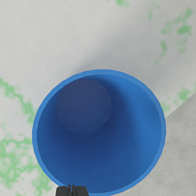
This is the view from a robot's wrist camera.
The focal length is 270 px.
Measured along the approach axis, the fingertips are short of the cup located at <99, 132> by 103 millimeters.
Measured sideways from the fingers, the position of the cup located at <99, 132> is 33 millimeters right.
